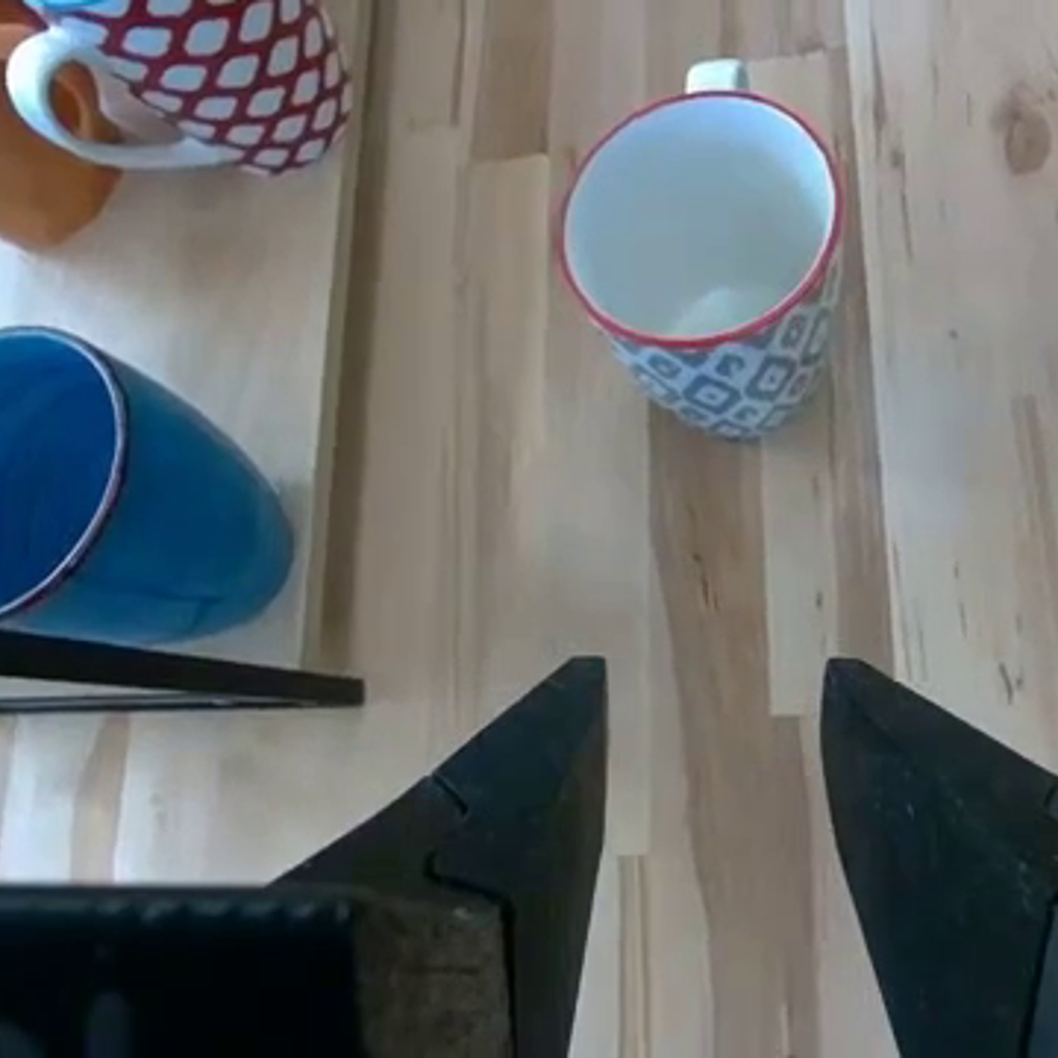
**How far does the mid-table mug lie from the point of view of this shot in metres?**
0.360 m

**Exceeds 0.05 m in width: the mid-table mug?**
yes

